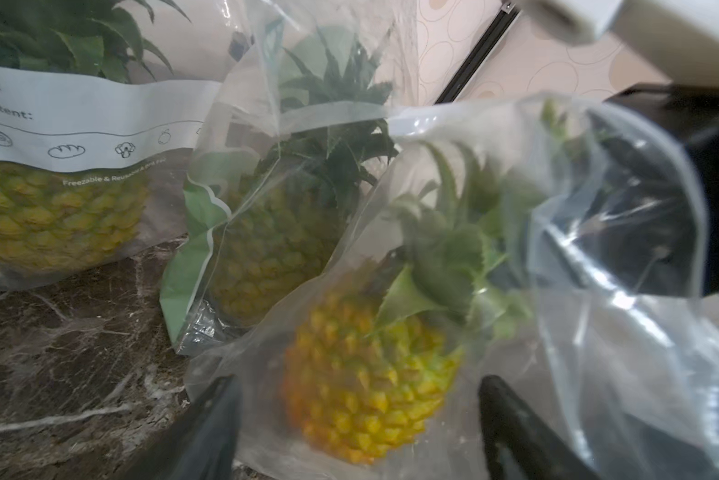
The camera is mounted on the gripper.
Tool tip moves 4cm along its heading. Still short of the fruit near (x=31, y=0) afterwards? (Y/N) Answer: Y
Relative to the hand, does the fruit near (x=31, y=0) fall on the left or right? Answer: Left, I think.
